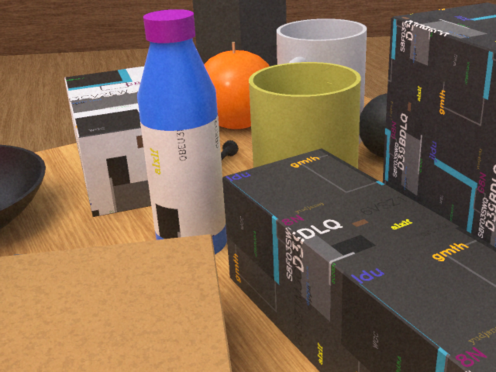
| relative depth the point at 208,70 wrt the bottle at 180,132 (cm) | 21.7 |
| real distance the bolt at 229,149 to the bottle at 180,132 (cm) | 18.6 |
| more distant of the point at 170,335 / the point at 315,27 | point at 315,27 |
| distance camera to the bolt at 229,149 (cm) | 57.6 |
| the point at 46,159 distance from lens (cm) | 59.9 |
| spatial distance the point at 46,159 to the point at 470,245 (cm) | 42.1 |
| the point at 470,245 depth value (cm) | 30.2 |
| the point at 163,63 camera distance (cm) | 38.1 |
